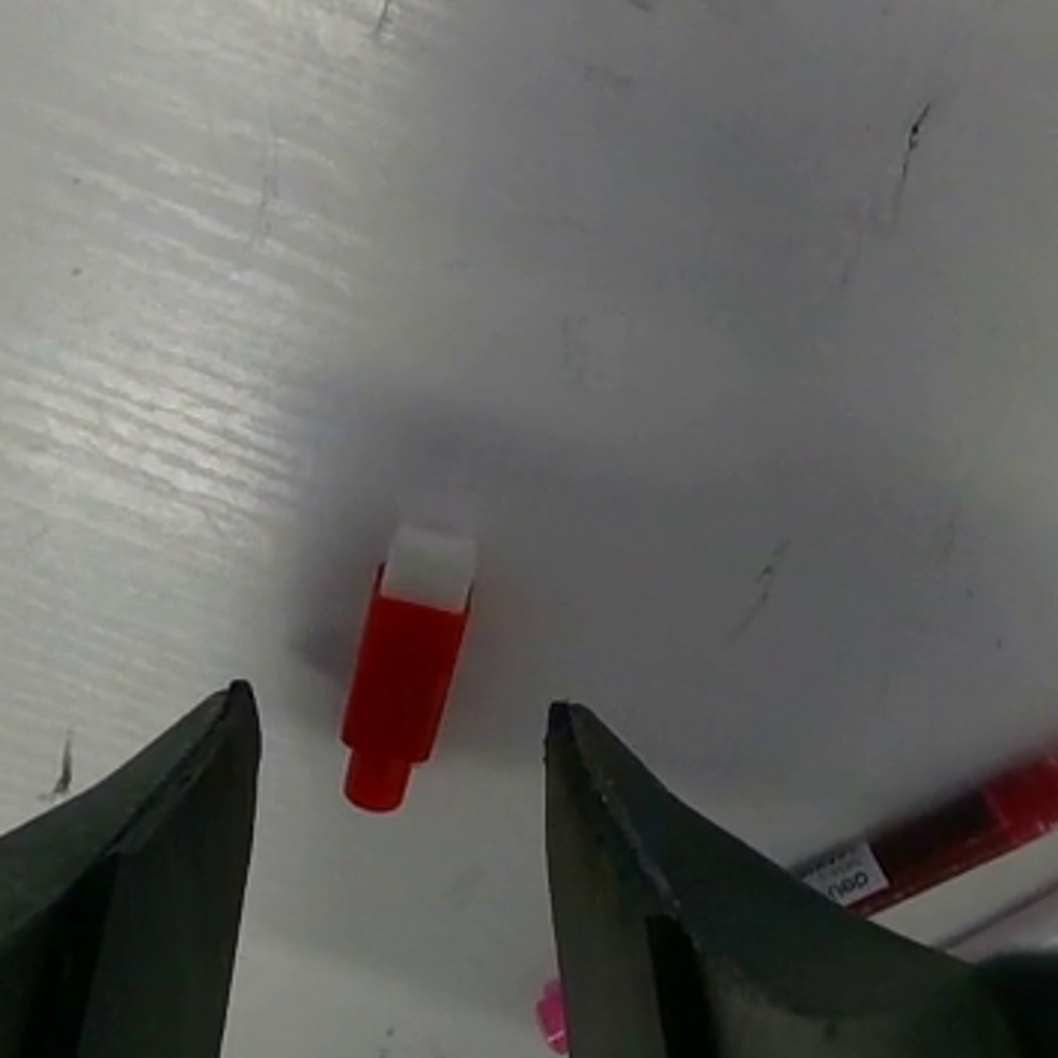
The thing at pixel (409, 672) — how wide is it in reality? In cm, please. Answer in JSON.
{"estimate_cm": 1.3}
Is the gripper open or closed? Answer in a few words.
It is open.
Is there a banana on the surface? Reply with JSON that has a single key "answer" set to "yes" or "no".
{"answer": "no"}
How long is the thing at pixel (409, 672) please? In cm, please. Answer in JSON.
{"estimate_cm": 4.2}
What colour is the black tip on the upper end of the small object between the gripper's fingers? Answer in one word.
White
